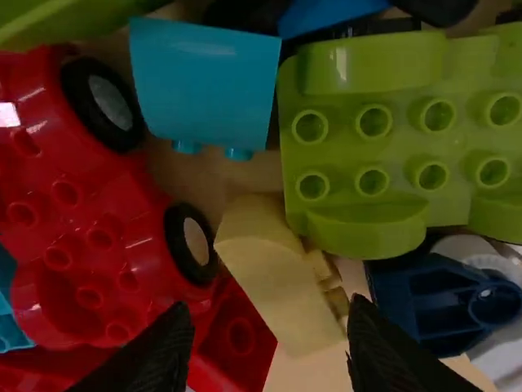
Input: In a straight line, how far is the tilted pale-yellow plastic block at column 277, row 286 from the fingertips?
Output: around 0.5 inches
